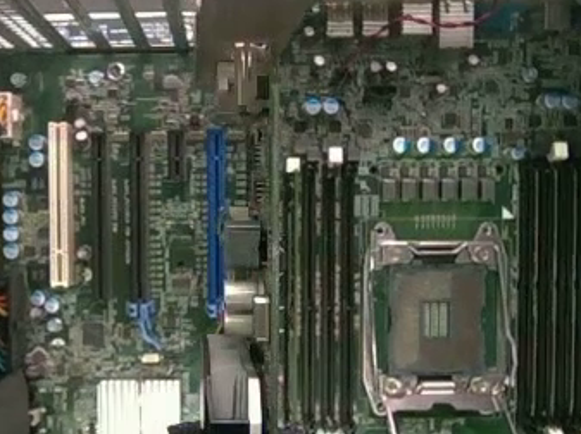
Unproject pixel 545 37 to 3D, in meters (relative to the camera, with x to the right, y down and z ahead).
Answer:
(0.132, -0.094, 0.374)

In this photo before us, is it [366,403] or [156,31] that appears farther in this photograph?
[366,403]

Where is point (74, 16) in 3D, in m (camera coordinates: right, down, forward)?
(-0.095, -0.089, 0.292)

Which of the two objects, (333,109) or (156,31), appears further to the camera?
(333,109)

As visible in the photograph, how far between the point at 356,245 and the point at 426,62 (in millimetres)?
103

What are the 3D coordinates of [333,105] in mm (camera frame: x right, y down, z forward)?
(21, -57, 356)

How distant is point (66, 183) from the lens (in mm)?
339

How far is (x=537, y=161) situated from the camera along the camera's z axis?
0.367 m

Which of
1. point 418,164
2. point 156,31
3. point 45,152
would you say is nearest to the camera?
point 156,31

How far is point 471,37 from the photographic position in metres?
0.342

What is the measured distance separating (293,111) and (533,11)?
131 mm

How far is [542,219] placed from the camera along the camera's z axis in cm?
37.4

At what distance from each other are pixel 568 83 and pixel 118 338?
0.274m

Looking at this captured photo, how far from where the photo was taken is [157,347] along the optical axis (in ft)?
1.161

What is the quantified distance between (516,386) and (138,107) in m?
0.250

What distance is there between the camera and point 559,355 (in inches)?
14.72

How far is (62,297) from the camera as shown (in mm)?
350

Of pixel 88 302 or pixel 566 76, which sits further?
pixel 566 76

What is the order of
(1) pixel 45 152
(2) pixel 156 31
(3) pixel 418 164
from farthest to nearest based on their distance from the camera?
(3) pixel 418 164
(1) pixel 45 152
(2) pixel 156 31

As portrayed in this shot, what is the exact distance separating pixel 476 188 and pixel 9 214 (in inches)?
9.71

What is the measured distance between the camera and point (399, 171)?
36.9 centimetres

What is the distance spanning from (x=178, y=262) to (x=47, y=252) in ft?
0.232

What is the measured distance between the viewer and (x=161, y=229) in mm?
357
